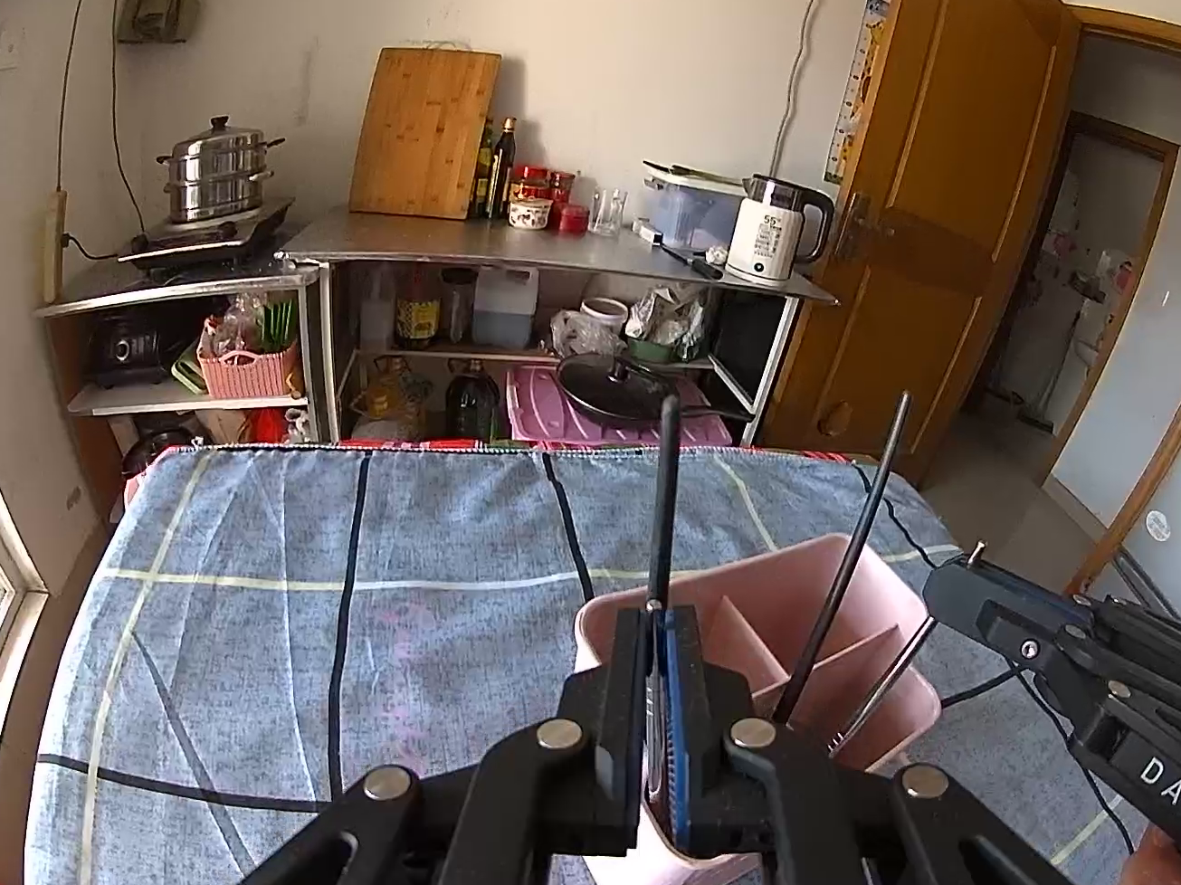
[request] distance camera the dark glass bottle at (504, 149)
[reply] About 45.1 inches
